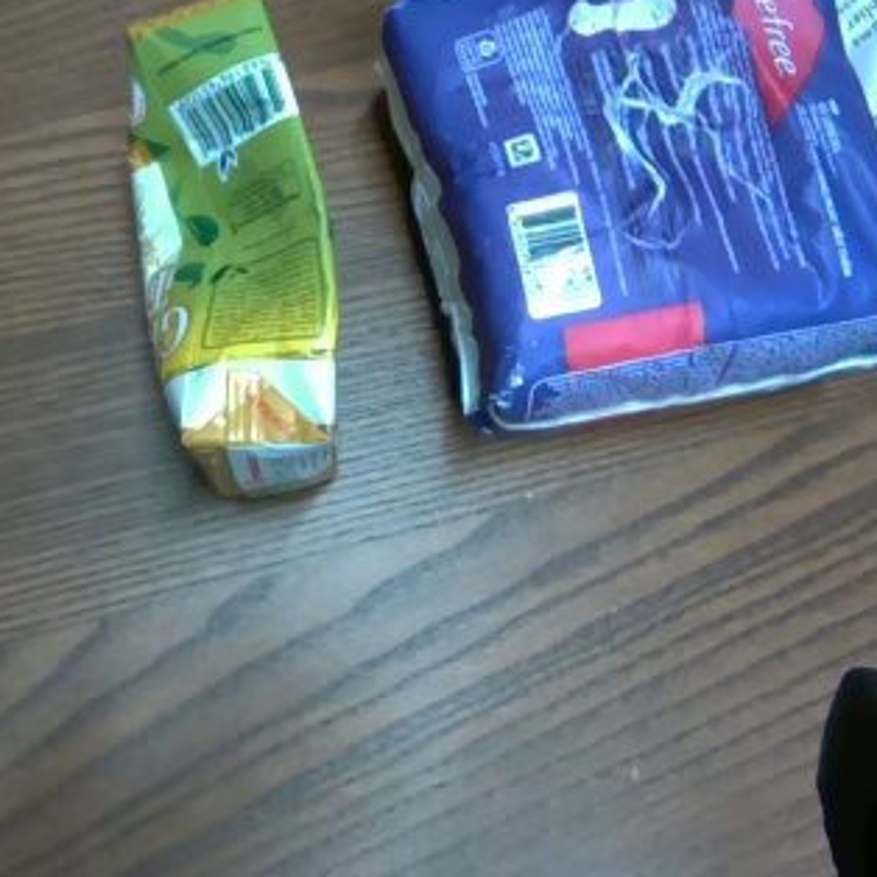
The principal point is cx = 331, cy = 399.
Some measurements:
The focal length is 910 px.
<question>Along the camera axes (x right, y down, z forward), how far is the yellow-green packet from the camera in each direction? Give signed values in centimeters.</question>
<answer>(-2.7, -5.3, 25.0)</answer>
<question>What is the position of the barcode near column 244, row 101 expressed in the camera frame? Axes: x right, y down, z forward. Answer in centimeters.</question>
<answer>(-2.3, -7.9, 24.3)</answer>
